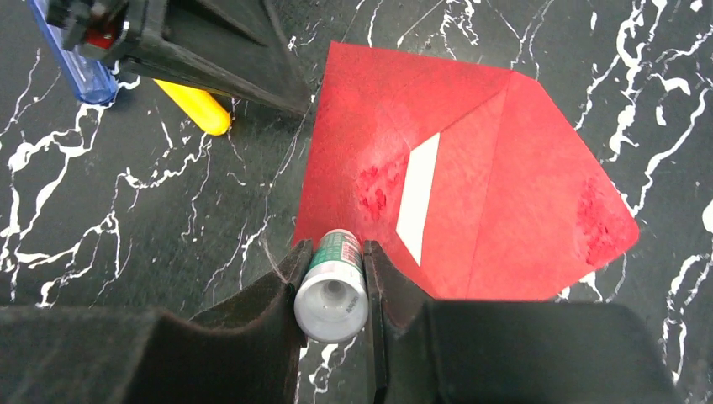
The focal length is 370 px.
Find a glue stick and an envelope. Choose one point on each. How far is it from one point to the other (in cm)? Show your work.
Glue stick: at (330, 300), depth ≈ 10.8 cm
Envelope: at (456, 172), depth ≈ 21.9 cm
Gap across the image ≈ 8.3 cm
Depth gap = 21.9 - 10.8 = 11.1 cm
Distance = √(gap across the image² + depth gap²) = √(8.3² + 11.1²) = 13.9 cm
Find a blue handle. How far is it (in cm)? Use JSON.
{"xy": [92, 83], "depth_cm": 21.4}
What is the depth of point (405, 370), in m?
0.053
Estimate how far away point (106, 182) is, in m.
0.229
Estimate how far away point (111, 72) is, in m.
0.225
